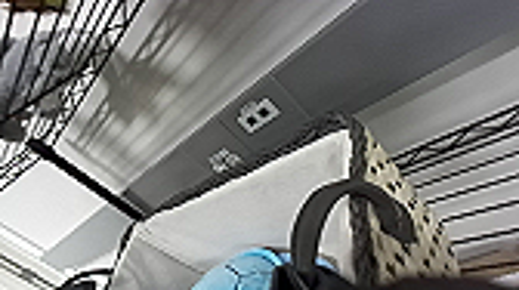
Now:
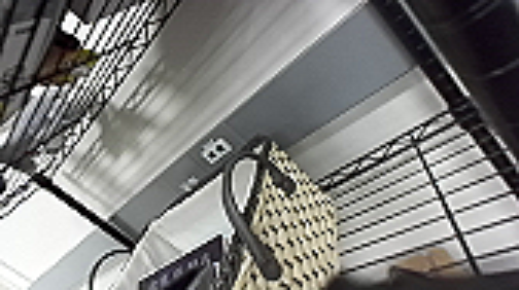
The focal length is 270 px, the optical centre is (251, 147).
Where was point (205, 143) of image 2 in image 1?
[243, 106]
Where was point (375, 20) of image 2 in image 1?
out of view
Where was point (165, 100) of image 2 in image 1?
[190, 47]
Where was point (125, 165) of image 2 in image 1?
[138, 132]
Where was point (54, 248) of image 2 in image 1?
[64, 220]
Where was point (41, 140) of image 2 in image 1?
[28, 99]
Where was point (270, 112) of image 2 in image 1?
[344, 61]
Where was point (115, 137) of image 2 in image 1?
[126, 97]
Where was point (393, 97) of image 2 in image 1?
out of view
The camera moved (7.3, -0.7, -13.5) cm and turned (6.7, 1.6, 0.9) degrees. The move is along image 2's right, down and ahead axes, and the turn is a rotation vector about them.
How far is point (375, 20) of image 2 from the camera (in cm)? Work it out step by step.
Same point in image 1: out of view, so can't triangulate
Depth: about 37.1 cm
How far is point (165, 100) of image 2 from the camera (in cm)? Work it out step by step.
Same point in image 1: (190, 47)
Lens distortion: small
Corrected for the turn = (190, 47) rotated by (-6.7, -1.6, -0.9) degrees = (183, 82)
Disparity in x = 183 - 165 = 18 px
Pixels from centre = 183 - 251 = -68 px
Depth = (focal length * move right - pixels from centre * move ahead) / disparity = (270 * 7.3 - (-68) * (-13.5)) / 18 = (1971 - 918) / 18 = 1053 / 18 = 58.5 cm
